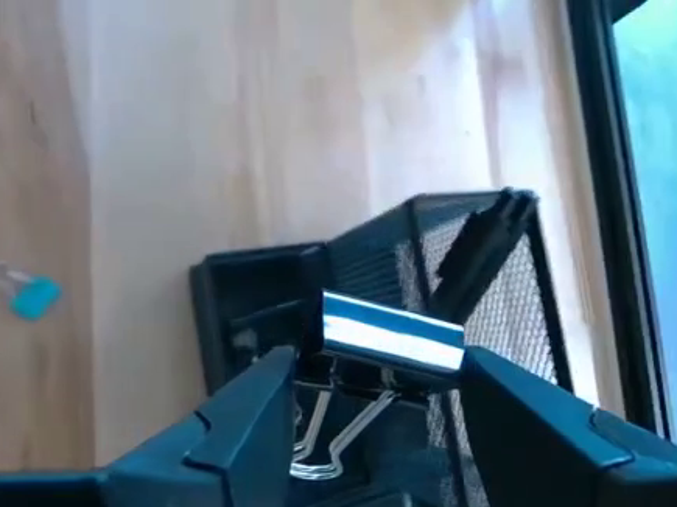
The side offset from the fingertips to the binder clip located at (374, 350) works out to 0.4 cm left.
